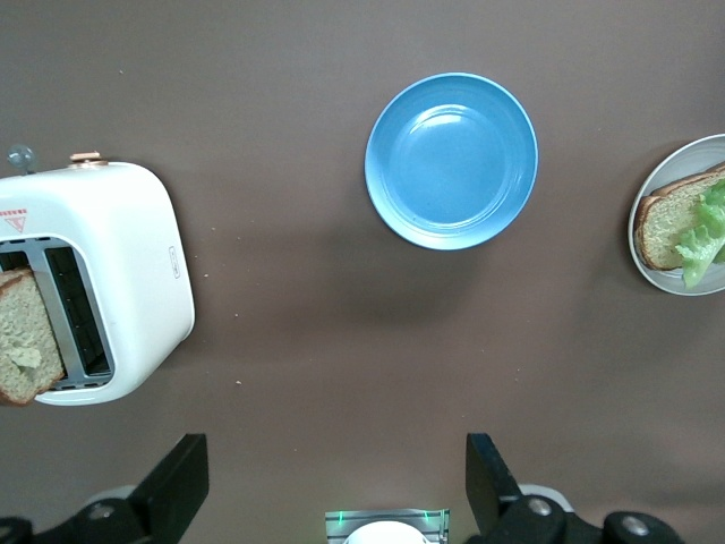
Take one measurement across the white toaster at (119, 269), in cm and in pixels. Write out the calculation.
Physical span: about 15.6 cm
Edges: (41, 292), (183, 252)
Apparent span = sqrt((183 - 41)^2 + (292 - 252)^2) = 148 px
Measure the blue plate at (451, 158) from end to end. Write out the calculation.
Physical span: about 19.6 cm
Edges: (451, 74), (451, 248)
Apparent span = 248 - 74 = 174 px
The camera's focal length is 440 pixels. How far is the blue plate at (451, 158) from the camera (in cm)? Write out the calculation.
Distance from the camera = focal length * physical span / apparent span = 440 * 19.6 / 174 = 49.6 cm
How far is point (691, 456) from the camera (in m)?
0.667
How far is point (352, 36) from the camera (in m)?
0.481
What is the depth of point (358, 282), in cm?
56.9
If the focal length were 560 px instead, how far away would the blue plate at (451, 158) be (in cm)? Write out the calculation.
Distance from the camera = focal length * physical span / apparent span = 560 * 19.6 / 174 = 63.1 cm
